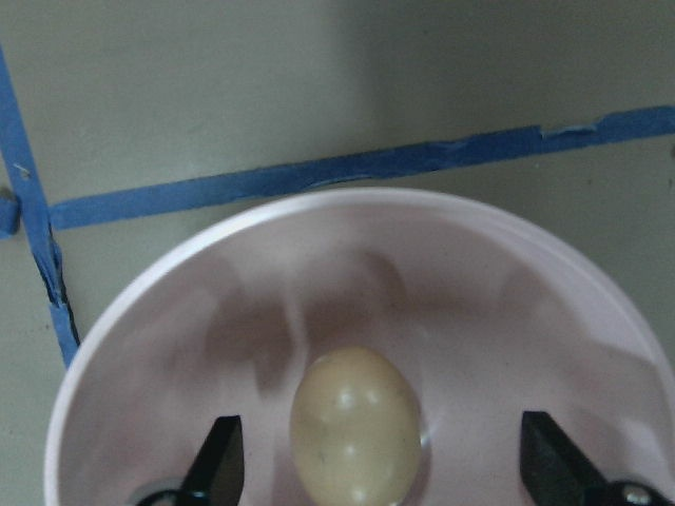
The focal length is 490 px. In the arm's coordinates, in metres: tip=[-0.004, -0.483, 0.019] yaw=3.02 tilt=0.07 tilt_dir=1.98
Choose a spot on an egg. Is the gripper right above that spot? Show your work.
Egg: pixel (354, 411)
Where the gripper would land: (378, 430)
Error right in the image ≈ -0.008 m
Error up in the image ≈ 0.013 m
Image right, in the arm's axes = (cos(yaw), sin(yaw)) = (cos(3.02), sin(3.02)) = (-0.993, 0.121)
Image up, in the arm's axes = (-sin(yaw), cos(yaw)) = (-0.121, -0.993)
Move = error right × image right + error up × image up = -0.008 × (-0.993, 0.121) + 0.013 × (-0.121, -0.993) = (0.006, -0.014) m
Target = tip + move = (-0.004, -0.483) + (0.006, -0.014) = (0.002, -0.497) m
Length of the move = √(0.006² + (-0.014)²) = 0.015 m
Lined up (within 0.02 m)? 0.015 < 0.02, so yes
